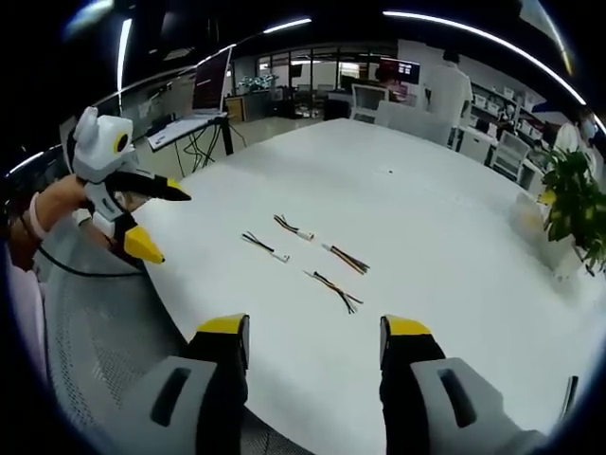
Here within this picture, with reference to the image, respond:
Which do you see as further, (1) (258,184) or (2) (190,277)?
(1) (258,184)

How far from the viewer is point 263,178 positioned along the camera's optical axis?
483mm

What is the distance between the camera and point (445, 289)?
244 millimetres

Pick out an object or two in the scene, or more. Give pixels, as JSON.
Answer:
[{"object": "grey mesh office chair", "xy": [104, 313]}]

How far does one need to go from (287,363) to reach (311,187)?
0.360 meters

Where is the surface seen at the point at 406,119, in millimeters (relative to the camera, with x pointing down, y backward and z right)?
(-608, -888, 532)

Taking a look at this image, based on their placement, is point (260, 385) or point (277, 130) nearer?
point (260, 385)

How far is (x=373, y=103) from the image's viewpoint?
1845 millimetres

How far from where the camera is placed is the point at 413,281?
0.260 metres

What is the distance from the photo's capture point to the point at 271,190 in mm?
440

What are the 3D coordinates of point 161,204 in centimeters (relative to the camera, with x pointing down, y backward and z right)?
(-6.9, -41.9, -39.2)

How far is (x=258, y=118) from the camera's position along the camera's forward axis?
4271 millimetres

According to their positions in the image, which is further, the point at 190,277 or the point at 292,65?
the point at 292,65

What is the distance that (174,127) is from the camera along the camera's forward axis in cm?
53.5

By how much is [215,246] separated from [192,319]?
0.134 m

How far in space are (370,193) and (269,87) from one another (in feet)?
17.694

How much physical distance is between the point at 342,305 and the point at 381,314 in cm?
5.2

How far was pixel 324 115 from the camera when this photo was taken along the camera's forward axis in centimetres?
389.5
